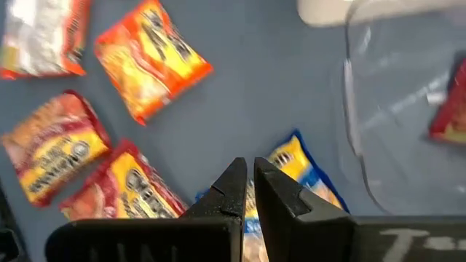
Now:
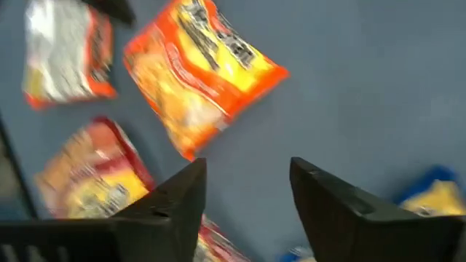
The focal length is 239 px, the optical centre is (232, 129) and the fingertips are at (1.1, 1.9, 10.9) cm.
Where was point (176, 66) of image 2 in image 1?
[136, 55]
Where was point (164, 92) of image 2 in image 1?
[126, 74]
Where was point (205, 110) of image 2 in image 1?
[155, 89]
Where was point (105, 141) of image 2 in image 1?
[73, 108]
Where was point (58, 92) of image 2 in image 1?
[34, 68]
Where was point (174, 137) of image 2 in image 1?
[130, 106]
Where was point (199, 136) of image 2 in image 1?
[149, 106]
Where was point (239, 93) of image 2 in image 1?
[180, 78]
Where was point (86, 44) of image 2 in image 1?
[63, 32]
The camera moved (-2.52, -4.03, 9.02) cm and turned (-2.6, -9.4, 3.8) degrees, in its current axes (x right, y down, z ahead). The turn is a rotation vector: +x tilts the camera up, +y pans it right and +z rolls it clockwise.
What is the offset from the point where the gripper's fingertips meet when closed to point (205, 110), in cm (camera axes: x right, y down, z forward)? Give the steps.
Match in image 1: (155, 89)
Lens distortion: small
With the camera's turn undone = (155, 89) rotated by (2.6, 9.4, -3.8) degrees = (193, 83)
Shift in y = 83 - 110 = -27 px
Pixels from centre = 83 - 129 = -46 px
Depth = (focal length * move down - pixels from centre * move ahead) / shift = (239 * (-4.03) - (-46) * 9.02) / (-27) = (-963.17 - (-414.92)) / (-27) = -548.25 / (-27) = 20.3 cm
Right of the camera = (x - centre x) * depth / focal length = (205 - 232) * 20.3 / 239 = -2.3 cm
Down from the camera = (y - centre y) * depth / focal length = (110 - 129) * 20.3 / 239 = -1.6 cm
Offset = (right, down, depth) - fingertips = (-2.3, -1.6, 20.3) - (1.1, 1.9, 10.9) = (-3.4, -3.5, 9.4) cm
Is that point where the fingertips would close? no
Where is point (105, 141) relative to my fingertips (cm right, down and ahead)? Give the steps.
Match in image 1: (73, 108)
Lens distortion: small
With the camera's turn undone = (73, 108) rotated by (2.6, 9.4, -3.8) degrees = (123, 108)
Shift in y = 108 - 141 = -33 px
Pixels from centre = 108 - 129 = -21 px
Depth = (focal length * move down - pixels from centre * move ahead) / shift = (239 * (-4.03) - (-21) * 9.02) / (-33) = (-963.17 - (-189.42)) / (-33) = -773.75 / (-33) = 23.4 cm
Right of the camera = (x - centre x) * depth / focal length = (105 - 232) * 23.4 / 239 = -12.4 cm
Down from the camera = (y - centre y) * depth / focal length = (141 - 129) * 23.4 / 239 = 1.2 cm
Offset = (right, down, depth) - fingertips = (-12.4, 1.2, 23.4) - (1.1, 1.9, 10.9) = (-13.5, -0.7, 12.5) cm
Is that point where the fingertips would close? no
